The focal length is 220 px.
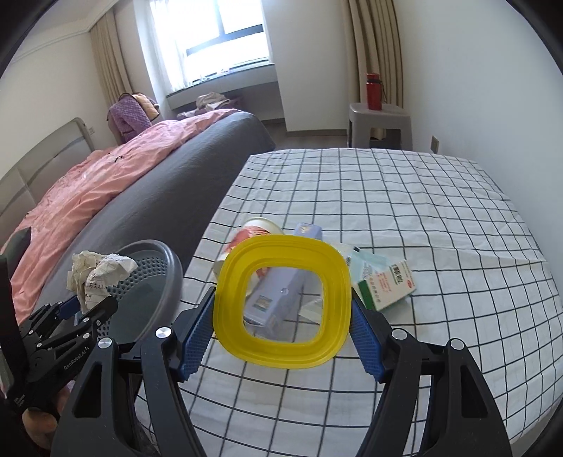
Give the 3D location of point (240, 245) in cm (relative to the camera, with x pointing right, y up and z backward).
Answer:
(-2.3, -0.5, -12.0)

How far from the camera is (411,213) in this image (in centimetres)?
32.7

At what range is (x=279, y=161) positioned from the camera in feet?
1.766

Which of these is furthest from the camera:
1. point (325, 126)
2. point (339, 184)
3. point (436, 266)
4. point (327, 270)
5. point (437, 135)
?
point (325, 126)

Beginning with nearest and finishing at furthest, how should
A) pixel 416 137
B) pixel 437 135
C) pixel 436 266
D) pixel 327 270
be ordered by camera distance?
pixel 327 270, pixel 436 266, pixel 437 135, pixel 416 137

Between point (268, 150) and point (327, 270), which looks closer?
point (327, 270)

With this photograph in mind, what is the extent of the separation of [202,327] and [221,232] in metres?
0.291

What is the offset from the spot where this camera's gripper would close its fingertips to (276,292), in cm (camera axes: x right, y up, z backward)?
(-0.7, -2.3, -9.1)

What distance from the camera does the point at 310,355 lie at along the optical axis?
97 mm

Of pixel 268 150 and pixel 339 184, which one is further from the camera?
pixel 268 150

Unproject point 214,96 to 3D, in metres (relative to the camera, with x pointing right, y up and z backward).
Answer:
(-0.717, 1.475, -1.864)

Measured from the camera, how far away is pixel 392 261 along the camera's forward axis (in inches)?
10.53

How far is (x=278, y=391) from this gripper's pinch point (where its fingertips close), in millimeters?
131

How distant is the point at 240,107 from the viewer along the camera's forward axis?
2.095 meters

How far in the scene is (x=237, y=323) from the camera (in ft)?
0.348

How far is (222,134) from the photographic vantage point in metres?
0.837

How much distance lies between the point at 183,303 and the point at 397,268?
27.7 centimetres

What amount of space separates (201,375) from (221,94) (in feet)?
8.310

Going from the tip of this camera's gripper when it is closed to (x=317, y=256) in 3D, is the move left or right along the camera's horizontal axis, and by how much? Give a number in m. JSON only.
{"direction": "right", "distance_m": 0.018}

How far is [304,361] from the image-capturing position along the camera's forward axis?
0.096 metres

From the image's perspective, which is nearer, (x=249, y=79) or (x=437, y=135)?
(x=437, y=135)

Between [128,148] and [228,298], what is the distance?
47.27 inches

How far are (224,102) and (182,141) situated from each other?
145.9 centimetres

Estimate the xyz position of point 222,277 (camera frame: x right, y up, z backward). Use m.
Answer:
(-0.032, -0.023, -0.113)

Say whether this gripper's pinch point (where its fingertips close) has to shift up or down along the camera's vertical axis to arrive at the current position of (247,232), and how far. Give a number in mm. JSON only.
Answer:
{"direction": "up", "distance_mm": 41}

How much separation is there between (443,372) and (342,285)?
0.067m

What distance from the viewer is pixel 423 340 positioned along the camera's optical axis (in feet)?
0.598
